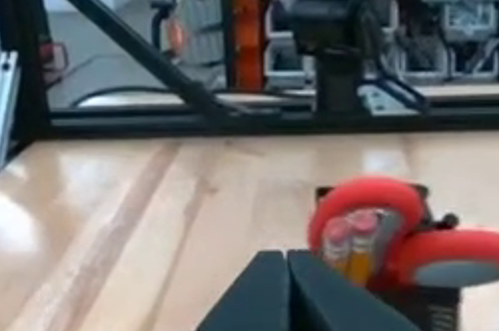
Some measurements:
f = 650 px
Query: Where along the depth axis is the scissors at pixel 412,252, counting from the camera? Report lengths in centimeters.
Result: Roughly 21.5 centimeters from the viewpoint.
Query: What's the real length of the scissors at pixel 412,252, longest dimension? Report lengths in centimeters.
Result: About 6.0 centimeters.
